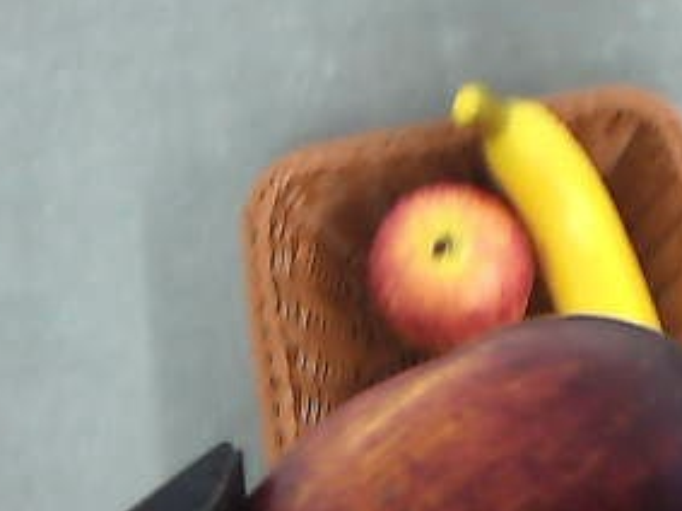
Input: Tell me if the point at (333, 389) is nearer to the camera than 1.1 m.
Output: Yes.
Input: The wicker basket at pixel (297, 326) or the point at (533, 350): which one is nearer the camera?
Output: point at (533, 350)
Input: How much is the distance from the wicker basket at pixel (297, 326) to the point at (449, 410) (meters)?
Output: 0.357
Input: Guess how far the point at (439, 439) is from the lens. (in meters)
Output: 0.102
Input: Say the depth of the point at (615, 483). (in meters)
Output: 0.096
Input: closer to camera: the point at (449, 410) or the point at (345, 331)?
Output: point at (449, 410)
